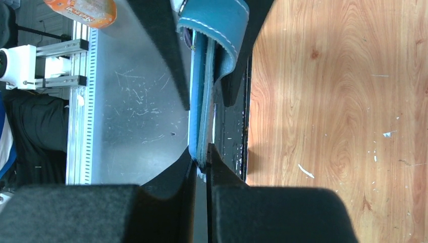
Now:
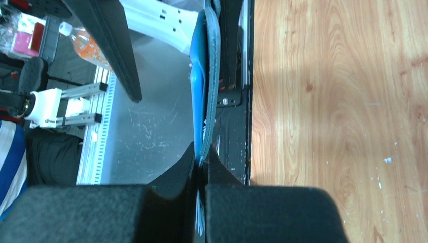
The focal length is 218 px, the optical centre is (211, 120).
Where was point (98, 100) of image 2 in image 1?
[80, 60]
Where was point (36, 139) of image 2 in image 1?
[16, 102]
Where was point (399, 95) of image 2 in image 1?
[410, 67]
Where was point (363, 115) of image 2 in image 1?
[368, 87]
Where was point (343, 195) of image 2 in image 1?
[339, 167]
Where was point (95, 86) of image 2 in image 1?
[75, 44]
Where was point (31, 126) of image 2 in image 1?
[7, 87]
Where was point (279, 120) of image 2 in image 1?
[280, 89]
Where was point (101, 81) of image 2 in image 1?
[80, 37]
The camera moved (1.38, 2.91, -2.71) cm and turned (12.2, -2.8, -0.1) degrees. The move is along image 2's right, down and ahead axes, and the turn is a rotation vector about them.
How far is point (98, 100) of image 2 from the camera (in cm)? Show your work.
In image 1: (80, 60)
Lens distortion: small
Without the rotation = (80, 60) rotated by (-12.2, 2.8, 0.1) degrees = (98, 109)
Parallax in y = 109 - 100 = 9 px, too small to triangulate
Estimated depth ~ 75.4 cm
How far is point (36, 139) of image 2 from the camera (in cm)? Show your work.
In image 1: (16, 102)
Lens distortion: small
Without the rotation = (16, 102) rotated by (-12.2, 2.8, 0.1) degrees = (33, 148)
Parallax in y = 148 - 139 = 9 px, too small to triangulate
Estimated depth ~ 84.3 cm
